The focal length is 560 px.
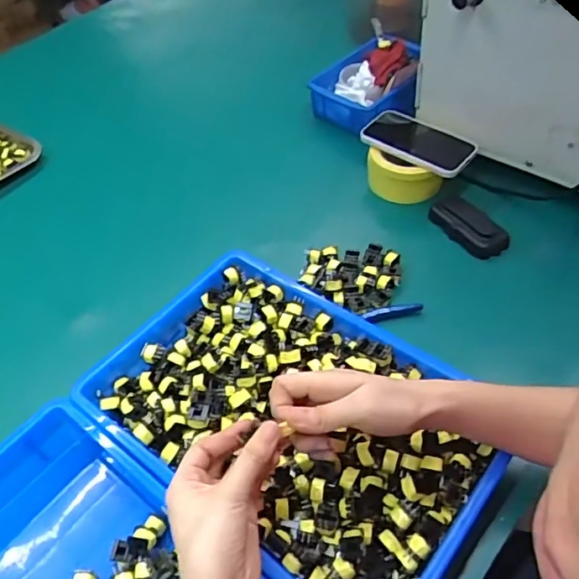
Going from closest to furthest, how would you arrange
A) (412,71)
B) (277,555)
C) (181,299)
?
(277,555) → (181,299) → (412,71)

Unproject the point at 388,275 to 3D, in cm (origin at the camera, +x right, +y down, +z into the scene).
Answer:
(11.9, -1.7, 67.4)

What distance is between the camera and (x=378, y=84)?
2.959 feet

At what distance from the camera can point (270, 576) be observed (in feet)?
1.396

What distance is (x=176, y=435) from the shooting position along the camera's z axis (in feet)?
1.684

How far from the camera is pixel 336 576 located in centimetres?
43.9

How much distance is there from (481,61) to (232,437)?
57.2cm

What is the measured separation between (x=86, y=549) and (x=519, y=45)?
0.731 meters

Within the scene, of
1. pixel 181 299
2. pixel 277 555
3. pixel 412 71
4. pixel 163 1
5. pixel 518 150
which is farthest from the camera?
pixel 163 1

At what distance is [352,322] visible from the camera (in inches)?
22.75

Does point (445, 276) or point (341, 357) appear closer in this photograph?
point (341, 357)

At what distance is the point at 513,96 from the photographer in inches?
28.24

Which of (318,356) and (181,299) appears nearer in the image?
(318,356)

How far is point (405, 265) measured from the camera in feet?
2.262

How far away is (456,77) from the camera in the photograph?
0.738 m

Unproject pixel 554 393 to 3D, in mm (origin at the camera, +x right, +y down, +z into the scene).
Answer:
(212, 84, 447)

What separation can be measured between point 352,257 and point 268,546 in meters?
0.361

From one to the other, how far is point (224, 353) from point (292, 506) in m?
0.172

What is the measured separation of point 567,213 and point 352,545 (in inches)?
19.68

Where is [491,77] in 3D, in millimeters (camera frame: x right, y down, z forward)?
(258, -271, 715)

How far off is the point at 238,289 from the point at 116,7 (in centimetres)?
92.3

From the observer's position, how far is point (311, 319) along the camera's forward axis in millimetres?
586

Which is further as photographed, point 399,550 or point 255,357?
point 255,357
